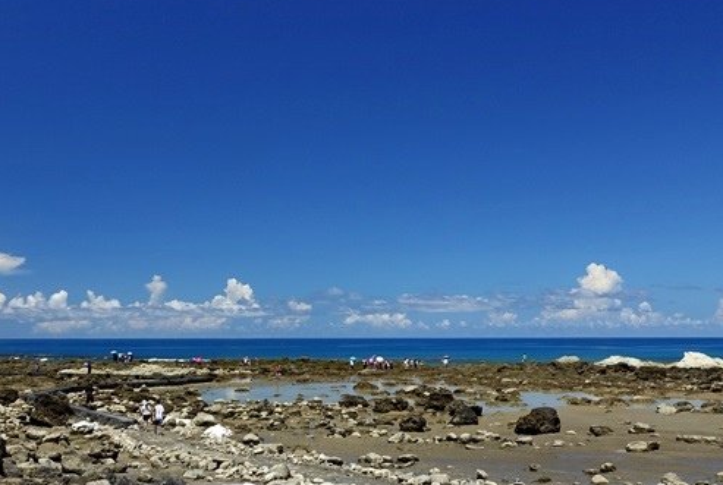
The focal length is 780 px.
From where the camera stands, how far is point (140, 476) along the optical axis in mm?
18288

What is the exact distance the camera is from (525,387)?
2046 inches

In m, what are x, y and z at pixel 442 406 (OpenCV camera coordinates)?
(3.59, 7.40, 35.35)

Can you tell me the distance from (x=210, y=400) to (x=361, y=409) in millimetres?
10022

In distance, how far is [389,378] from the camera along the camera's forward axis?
60.3 meters

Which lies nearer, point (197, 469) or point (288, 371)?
point (197, 469)

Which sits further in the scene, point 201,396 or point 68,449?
point 201,396

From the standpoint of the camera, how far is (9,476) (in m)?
17.0

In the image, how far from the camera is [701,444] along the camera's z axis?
26009 mm

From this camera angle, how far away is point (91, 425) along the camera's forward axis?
2721cm

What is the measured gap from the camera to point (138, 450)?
73.8 ft

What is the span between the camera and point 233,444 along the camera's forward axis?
963 inches

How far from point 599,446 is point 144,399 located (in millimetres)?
22587

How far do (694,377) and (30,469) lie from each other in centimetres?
5392

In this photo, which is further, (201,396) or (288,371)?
(288,371)

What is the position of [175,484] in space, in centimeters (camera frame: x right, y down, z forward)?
(-315, 408, 1295)

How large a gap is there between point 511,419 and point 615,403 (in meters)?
9.51

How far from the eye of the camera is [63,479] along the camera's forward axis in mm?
17119

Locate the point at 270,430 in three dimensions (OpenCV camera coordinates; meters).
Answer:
(-3.40, 6.94, 28.63)

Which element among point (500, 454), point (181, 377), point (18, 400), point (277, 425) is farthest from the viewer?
point (181, 377)

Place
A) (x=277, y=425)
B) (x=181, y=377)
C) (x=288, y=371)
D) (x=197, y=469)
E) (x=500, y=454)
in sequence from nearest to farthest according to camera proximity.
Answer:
(x=197, y=469) < (x=500, y=454) < (x=277, y=425) < (x=181, y=377) < (x=288, y=371)

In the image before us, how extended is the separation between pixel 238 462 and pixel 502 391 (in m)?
29.6

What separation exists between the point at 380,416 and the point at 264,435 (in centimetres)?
736
